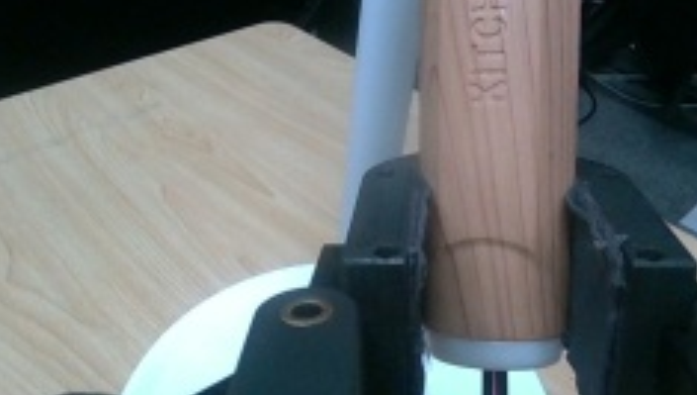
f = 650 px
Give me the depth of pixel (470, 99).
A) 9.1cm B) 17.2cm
A
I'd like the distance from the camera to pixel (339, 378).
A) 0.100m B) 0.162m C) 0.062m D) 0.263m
C
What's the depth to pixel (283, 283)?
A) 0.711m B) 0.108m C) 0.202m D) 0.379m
D
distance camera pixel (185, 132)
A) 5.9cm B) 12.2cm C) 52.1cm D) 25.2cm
C
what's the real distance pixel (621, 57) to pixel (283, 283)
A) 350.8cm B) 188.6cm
B
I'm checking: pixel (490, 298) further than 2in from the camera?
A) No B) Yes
B
